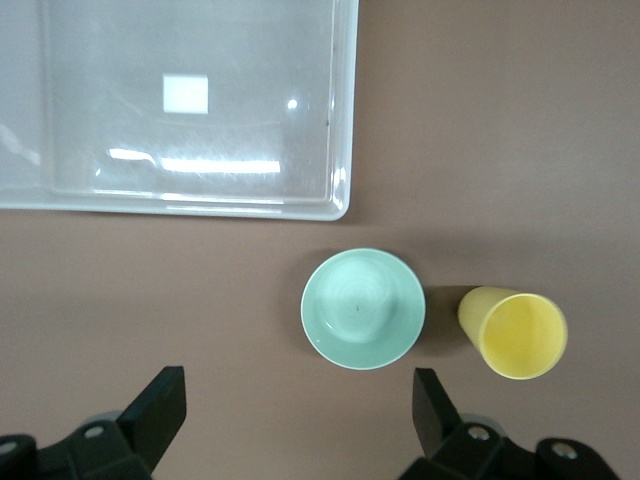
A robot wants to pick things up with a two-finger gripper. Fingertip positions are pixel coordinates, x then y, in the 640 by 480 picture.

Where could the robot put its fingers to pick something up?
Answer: [[480, 366], [536, 288]]

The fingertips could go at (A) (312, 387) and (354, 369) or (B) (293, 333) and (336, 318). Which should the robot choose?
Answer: B

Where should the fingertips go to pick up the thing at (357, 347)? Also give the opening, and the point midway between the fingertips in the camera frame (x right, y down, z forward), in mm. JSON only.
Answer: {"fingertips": [[392, 293], [424, 280]], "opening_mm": 36, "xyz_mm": [88, 44, 399]}

